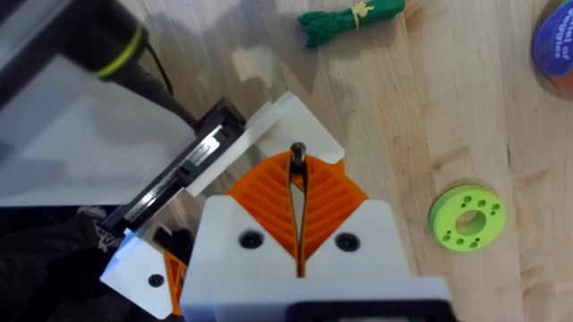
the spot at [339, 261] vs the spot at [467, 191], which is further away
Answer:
The spot at [467, 191].
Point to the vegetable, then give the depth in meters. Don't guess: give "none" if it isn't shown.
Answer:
[348, 16], 0.32 m
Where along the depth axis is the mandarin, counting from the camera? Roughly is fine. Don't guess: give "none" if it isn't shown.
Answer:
none
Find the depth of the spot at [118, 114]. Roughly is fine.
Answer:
0.13 m.
